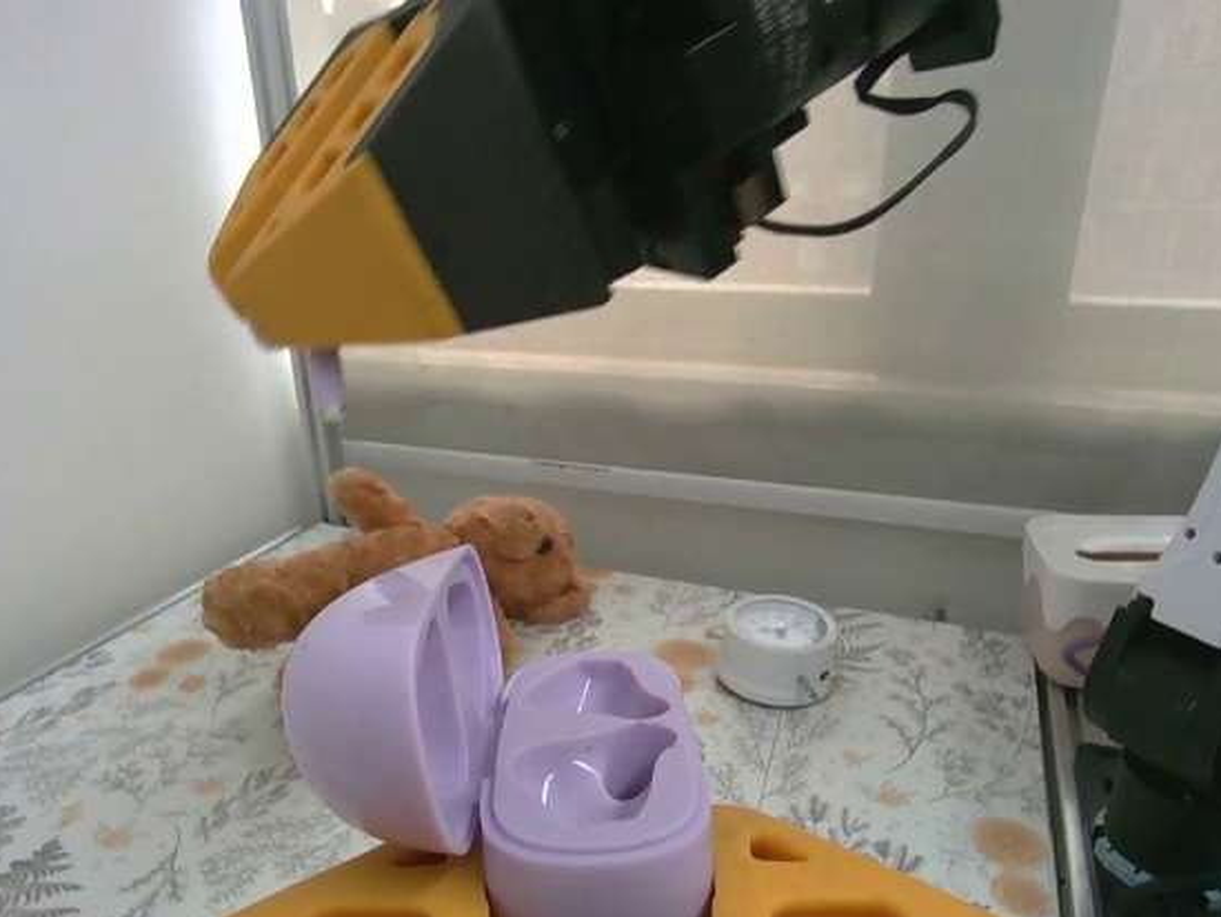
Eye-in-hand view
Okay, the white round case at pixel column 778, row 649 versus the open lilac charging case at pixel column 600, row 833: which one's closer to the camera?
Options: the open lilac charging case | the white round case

the open lilac charging case

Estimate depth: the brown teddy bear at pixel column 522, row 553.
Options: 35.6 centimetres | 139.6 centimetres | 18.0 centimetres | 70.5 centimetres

70.5 centimetres

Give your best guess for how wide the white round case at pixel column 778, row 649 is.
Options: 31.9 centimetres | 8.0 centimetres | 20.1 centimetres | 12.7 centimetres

8.0 centimetres

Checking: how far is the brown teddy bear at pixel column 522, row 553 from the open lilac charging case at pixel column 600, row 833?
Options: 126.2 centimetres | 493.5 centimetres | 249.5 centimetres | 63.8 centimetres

63.8 centimetres

